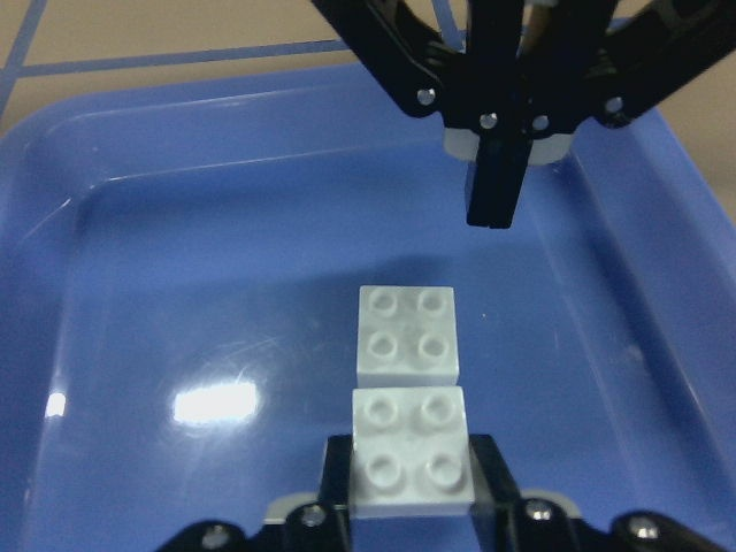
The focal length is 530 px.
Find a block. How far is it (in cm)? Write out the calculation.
Location: (409, 470)
Opposite edges: (409, 388), (412, 516)
Span in the image = sqrt((412 - 409)^2 + (516 - 388)^2) = 128 px
True span: about 3.3 cm
Depth = focal length * true span / span in the image = 530 * 3.3 / 128 = 13.7 cm
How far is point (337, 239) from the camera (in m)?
0.221
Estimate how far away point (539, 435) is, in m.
0.177
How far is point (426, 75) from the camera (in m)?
0.140
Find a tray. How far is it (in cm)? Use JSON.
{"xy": [196, 230], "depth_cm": 22.5}
